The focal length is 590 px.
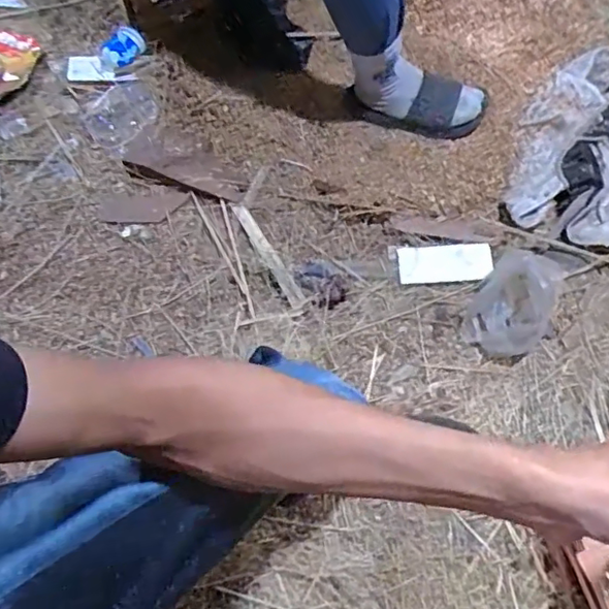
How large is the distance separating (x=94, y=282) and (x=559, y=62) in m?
0.98

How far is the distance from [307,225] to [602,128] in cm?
56.4

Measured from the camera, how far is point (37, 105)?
1.07 metres

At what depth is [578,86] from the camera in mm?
1092

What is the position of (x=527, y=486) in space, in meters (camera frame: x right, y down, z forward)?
(0.118, 0.096, 0.323)

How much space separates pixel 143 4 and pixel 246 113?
1.171ft

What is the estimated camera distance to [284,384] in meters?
0.37

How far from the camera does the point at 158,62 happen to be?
1.12m

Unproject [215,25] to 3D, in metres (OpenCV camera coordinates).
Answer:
(-0.188, -0.587, 1.200)

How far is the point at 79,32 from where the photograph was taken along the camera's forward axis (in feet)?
3.77

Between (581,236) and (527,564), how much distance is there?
51.8 centimetres

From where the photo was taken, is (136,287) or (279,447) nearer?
(279,447)

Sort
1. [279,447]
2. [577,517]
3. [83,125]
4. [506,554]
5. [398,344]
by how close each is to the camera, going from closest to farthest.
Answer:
[577,517] → [279,447] → [506,554] → [398,344] → [83,125]

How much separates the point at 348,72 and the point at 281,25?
0.17 meters

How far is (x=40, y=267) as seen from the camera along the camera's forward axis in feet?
3.14

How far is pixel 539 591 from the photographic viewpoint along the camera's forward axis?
2.589 feet

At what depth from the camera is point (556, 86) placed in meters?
1.11

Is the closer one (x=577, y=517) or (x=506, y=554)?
(x=577, y=517)

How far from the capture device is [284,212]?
1048 mm

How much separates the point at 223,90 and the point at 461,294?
23.54 inches

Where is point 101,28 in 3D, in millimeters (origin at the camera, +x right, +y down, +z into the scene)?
(-409, -557, 1152)

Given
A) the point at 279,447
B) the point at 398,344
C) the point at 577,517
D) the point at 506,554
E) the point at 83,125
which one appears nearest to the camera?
the point at 577,517
